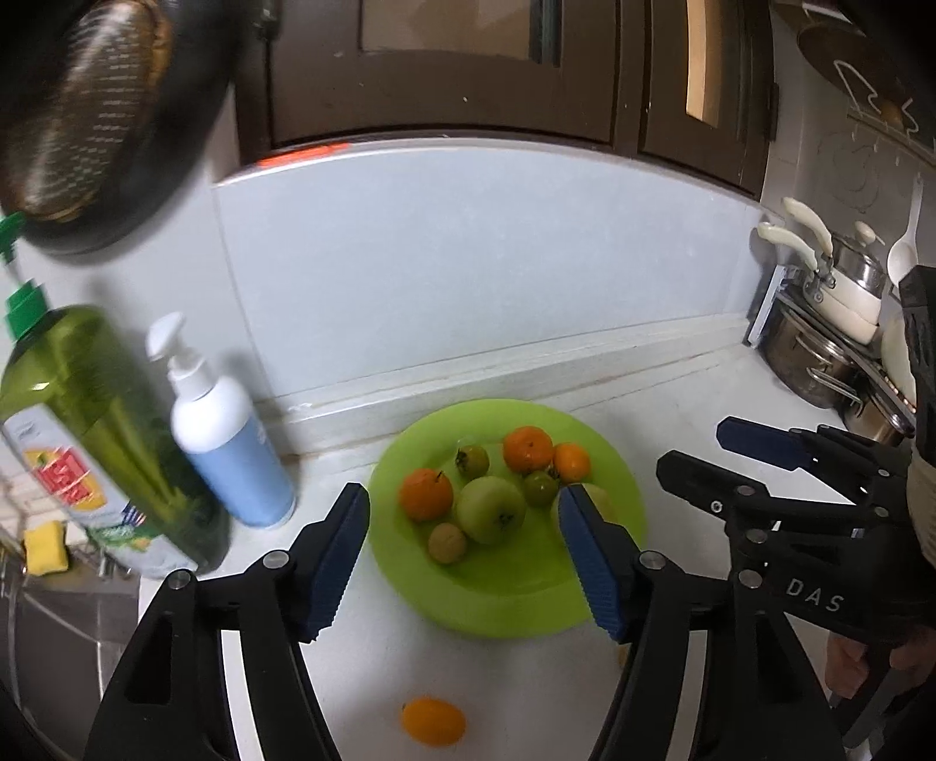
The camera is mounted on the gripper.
If the orange at 527,448 is your reference, is the green plate at 518,588 up or down in this image? Answer in JSON.
=> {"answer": "down"}
Is the orange at 527,448 narrow enough to fit between fingers with a 1 inch opening? Answer in JSON.
=> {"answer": false}
Is the gripper opening of 3.1 inches too narrow to fit around the green apple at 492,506? Answer in JSON.
=> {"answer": false}
Imagine sliding the green apple at 492,506 to where the orange at 527,448 is: how far left/right, up/down and forward/back does it go, by the camera's axes? In inches, please. No need to be exact. Positive means right and up and forward. Answer in JSON.
=> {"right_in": 1, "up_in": 1, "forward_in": 2}
